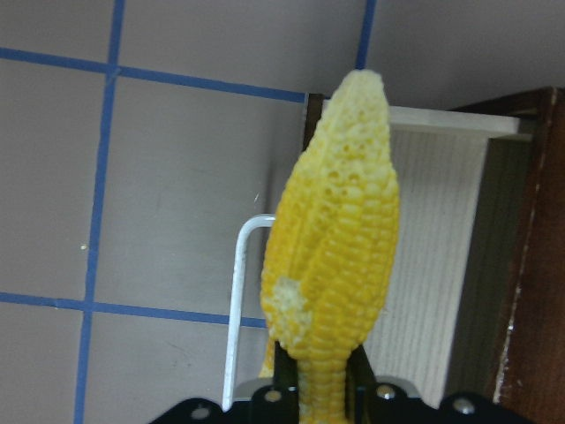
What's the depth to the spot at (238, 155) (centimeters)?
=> Estimated at 41.6 centimeters.
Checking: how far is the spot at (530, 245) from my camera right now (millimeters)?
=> Around 227 millimeters.
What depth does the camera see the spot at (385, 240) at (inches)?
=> Approximately 5.0 inches.
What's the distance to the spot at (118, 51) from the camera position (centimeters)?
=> Roughly 39.5 centimeters from the viewpoint.
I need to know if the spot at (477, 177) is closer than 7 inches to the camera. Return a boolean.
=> False
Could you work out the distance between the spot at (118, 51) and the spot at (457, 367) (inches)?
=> Somewhere around 16.3 inches.
